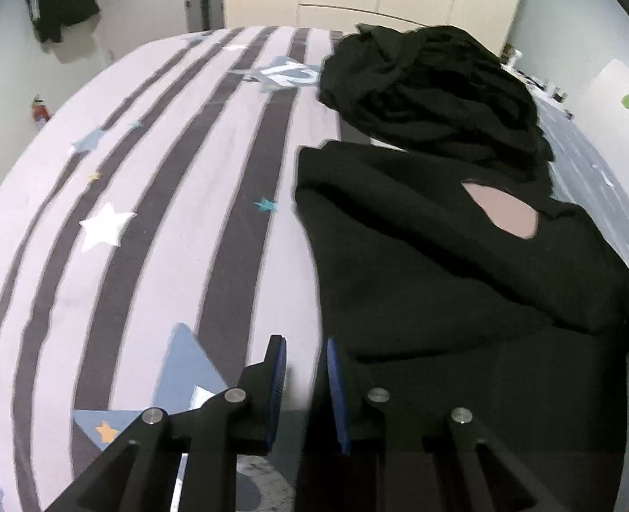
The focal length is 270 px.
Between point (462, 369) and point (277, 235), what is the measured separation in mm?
175

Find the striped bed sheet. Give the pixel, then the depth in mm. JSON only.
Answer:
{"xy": [159, 200], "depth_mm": 233}

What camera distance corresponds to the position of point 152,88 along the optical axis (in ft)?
1.239

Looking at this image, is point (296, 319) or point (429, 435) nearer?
point (429, 435)

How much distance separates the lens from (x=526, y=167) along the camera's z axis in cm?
29.7

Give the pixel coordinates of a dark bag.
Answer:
[61, 10]

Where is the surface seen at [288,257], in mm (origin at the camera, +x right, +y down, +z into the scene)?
(-20, 1, 212)

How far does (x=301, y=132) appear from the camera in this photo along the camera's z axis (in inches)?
12.05

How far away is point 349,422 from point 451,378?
12.4 centimetres

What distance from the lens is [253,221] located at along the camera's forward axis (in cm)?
22.8

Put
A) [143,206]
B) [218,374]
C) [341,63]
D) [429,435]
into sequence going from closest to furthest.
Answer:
[429,435], [218,374], [143,206], [341,63]

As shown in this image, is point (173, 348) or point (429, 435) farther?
point (173, 348)

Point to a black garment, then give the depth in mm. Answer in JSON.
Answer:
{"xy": [426, 268], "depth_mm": 196}

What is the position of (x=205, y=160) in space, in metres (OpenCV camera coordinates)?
(-0.115, -0.104, 0.267)

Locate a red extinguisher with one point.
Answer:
[39,110]

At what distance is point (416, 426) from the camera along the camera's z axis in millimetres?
61

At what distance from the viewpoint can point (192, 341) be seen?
0.170 m

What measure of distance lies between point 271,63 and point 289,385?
55.0 centimetres

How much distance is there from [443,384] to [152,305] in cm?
21.5

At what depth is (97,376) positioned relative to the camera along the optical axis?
142 millimetres

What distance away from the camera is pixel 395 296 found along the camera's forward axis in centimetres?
18.4
